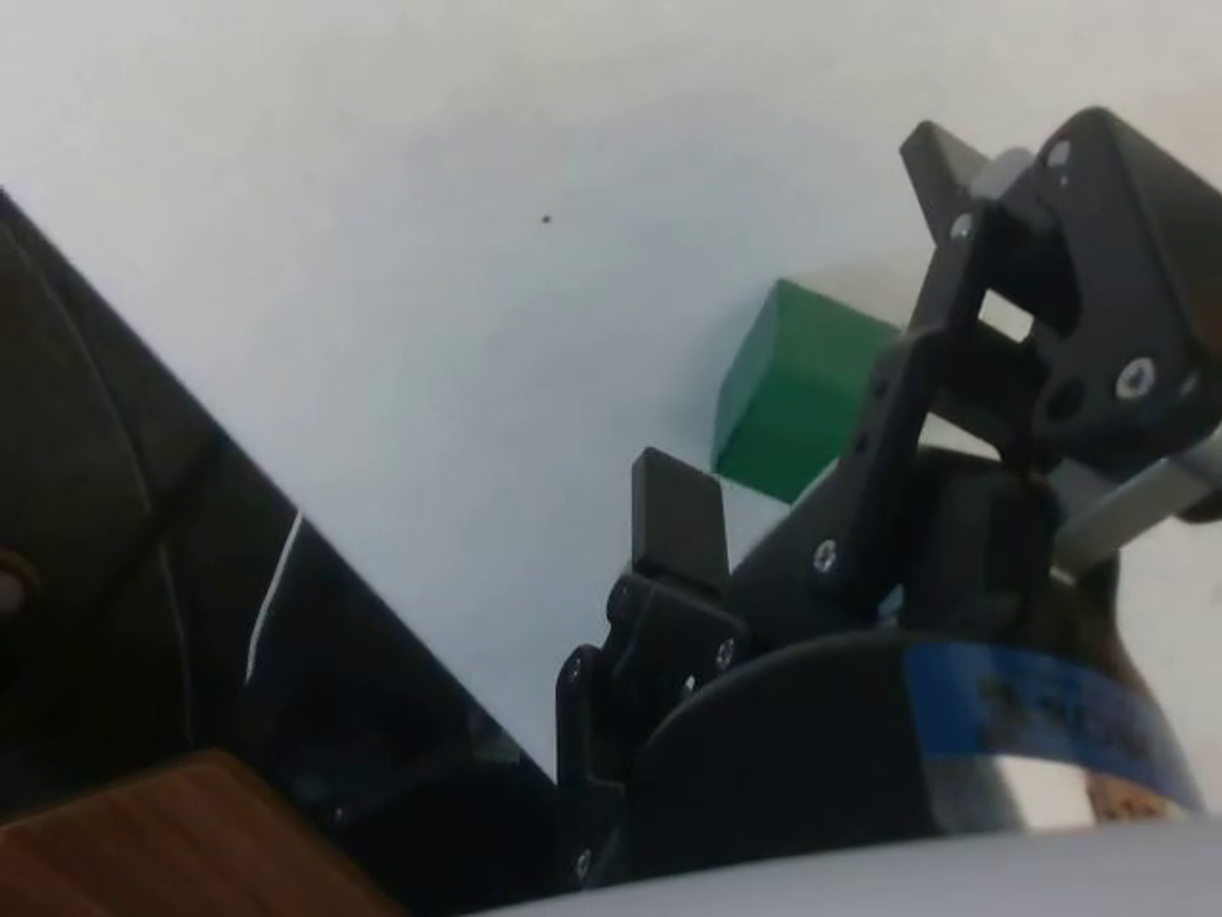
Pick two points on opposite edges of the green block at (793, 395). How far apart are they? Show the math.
Real size ~ 6.7 cm
Edge pixels: (752, 487), (835, 301)
Size in pixels = sqrt((835 - 752)**2 + (487 - 301)**2) = 204 px
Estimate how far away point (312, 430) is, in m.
0.449
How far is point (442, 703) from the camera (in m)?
1.735
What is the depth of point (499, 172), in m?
0.371
